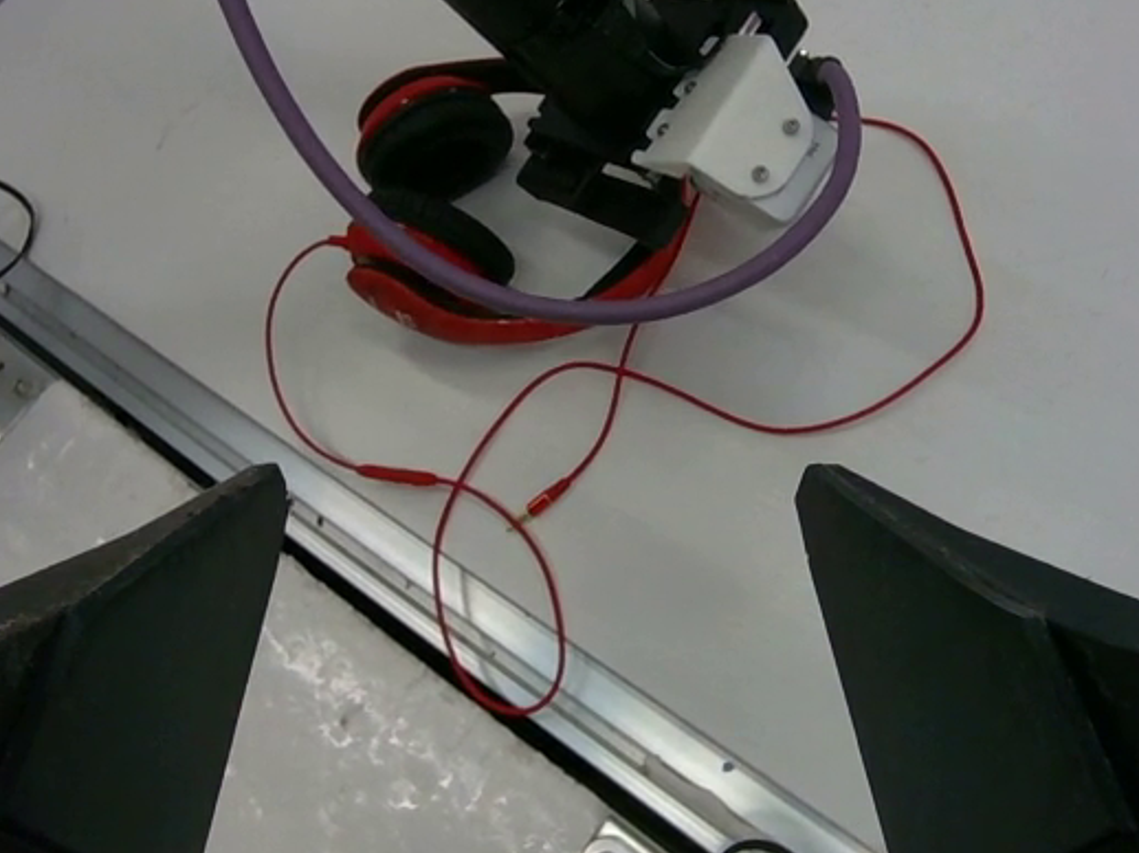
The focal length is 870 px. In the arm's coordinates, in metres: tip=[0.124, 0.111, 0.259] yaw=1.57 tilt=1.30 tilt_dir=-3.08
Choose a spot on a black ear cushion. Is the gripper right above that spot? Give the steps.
Black ear cushion: pixel (440, 146)
Where the gripper would land: (684, 646)
Error right in the image ≈ -0.109 m
Error up in the image ≈ 0.261 m
Image right, in the arm's axes = (cos(yaw), sin(yaw)) = (cos(1.57), sin(1.57)) = (0.001, 1.000)
Image up, in the arm's axes = (-sin(yaw), cos(yaw)) = (-1.000, 0.001)
Move = error right · image right + error up · image up = -0.109 · (0.001, 1.000) + 0.261 · (-1.000, 0.001) = (-0.261, -0.109) m
New position = tip + move = (0.124, 0.111) + (-0.261, -0.109) = (-0.137, 0.002) m
Length of the move = √((-0.261)² + (-0.109)²) = 0.283 m
Lined up (within 0.02 m)? 0.283 ≥ 0.02, so no
